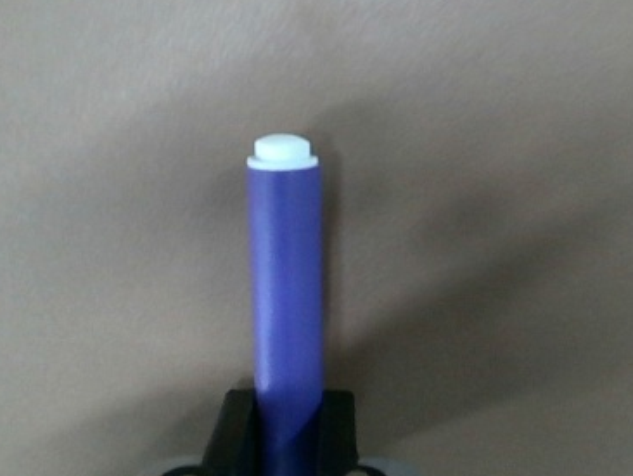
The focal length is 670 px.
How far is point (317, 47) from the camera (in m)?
0.147
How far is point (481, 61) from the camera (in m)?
0.146
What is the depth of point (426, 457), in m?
0.162
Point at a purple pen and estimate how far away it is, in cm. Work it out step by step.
Position in the image: (282, 168)
Endpoints: (255, 360), (322, 358)
Apparent size = sqrt((322 - 255)^2 + (360 - 358)^2) = 67 px
Actual size ≈ 1.4 cm
Distance from the camera = focal length * actual size / apparent size = 670 * 1.4 / 67 = 14.0 cm
